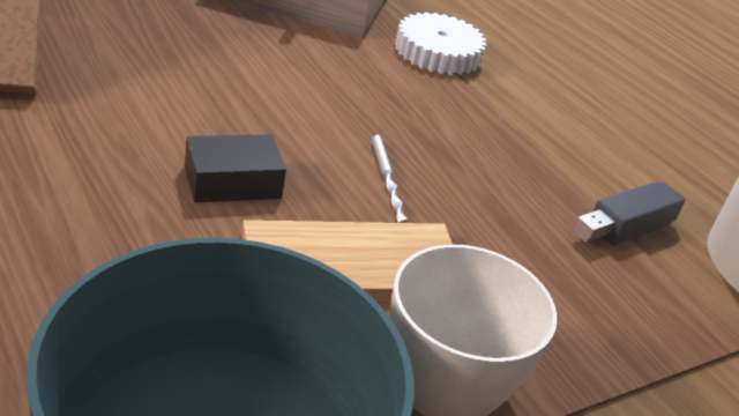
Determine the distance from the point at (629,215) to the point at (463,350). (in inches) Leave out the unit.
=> 3.9
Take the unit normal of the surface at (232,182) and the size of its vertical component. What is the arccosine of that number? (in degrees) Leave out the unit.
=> 90
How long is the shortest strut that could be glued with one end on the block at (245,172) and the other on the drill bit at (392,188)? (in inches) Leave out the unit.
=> 1.6
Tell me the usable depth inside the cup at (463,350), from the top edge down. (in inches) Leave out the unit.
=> 1.3
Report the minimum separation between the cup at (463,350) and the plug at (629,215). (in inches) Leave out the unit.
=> 2.9
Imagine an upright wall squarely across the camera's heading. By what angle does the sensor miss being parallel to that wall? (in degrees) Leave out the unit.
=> 37
